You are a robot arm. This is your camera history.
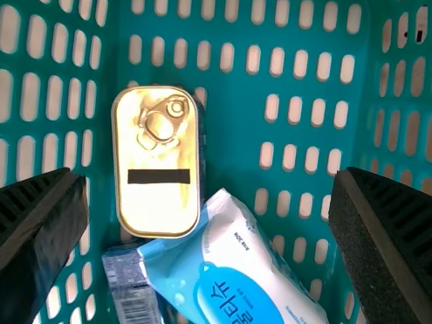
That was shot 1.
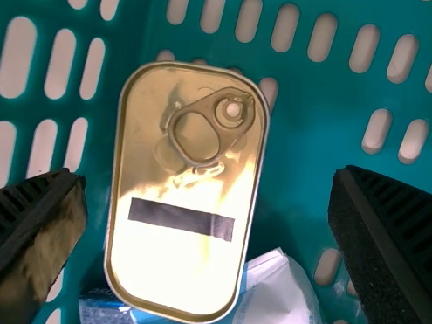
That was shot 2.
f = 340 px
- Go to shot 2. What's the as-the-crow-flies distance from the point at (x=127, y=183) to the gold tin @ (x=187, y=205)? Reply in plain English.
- roughly 2.6 centimetres
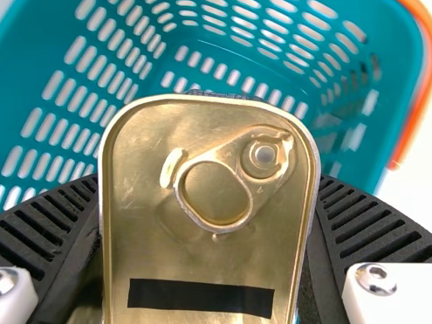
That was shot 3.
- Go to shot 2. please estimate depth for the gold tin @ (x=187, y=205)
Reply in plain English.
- It's roughly 13.5 centimetres from the lens.
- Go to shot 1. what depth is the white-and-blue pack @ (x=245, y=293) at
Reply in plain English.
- Roughly 23.4 centimetres.
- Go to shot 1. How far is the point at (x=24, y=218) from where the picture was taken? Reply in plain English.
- The point at (x=24, y=218) sits about 9.1 centimetres away.
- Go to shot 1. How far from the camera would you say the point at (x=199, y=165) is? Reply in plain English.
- 22.8 centimetres from the camera.
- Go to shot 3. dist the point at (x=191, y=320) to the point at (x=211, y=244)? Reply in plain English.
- It comes to 2.4 centimetres.
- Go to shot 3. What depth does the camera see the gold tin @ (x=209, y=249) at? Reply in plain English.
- That's 9.5 centimetres.
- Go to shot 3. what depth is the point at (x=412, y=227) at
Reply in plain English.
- Approximately 8.2 centimetres.
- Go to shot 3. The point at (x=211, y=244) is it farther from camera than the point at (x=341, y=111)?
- No
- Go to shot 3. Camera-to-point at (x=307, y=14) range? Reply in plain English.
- Its depth is about 29.3 centimetres.
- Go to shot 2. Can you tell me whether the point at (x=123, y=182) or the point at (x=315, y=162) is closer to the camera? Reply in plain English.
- The closer one is the point at (x=123, y=182).
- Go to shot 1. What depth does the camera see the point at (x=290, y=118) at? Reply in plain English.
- It's roughly 26.3 centimetres from the lens.
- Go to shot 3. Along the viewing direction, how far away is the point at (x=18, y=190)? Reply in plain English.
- Somewhere near 29.3 centimetres.
